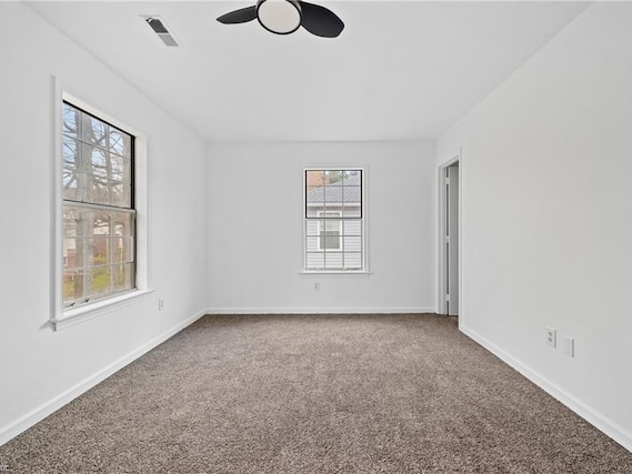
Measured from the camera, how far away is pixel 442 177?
502cm

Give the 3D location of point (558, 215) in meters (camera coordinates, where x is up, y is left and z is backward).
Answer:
(0.14, -1.64, -2.48)

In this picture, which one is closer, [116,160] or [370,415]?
[370,415]

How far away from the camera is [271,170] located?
5354 millimetres

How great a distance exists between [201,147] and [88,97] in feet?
7.91

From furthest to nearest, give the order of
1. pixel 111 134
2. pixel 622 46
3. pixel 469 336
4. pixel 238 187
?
pixel 238 187, pixel 469 336, pixel 111 134, pixel 622 46

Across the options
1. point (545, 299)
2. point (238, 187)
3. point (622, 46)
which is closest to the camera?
point (622, 46)

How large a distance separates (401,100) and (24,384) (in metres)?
3.69

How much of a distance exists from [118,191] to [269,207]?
222cm

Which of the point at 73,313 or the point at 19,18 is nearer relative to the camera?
the point at 19,18

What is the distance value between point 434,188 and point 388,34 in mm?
3021

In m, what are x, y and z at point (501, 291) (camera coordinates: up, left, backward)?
(-0.49, -1.67, -3.29)

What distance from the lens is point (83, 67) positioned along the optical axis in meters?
2.76

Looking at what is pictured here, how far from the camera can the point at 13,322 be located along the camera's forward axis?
2151mm

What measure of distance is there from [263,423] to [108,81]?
9.38 ft

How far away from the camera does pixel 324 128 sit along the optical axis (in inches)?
183

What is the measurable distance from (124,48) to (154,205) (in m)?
1.58

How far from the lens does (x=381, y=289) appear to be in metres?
5.31

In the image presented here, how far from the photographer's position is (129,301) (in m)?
3.36

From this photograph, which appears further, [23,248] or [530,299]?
[530,299]

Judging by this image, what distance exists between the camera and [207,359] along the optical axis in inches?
134

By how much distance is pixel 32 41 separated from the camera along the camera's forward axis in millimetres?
2302

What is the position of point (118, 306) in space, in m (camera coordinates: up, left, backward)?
(-0.60, 1.68, -3.21)
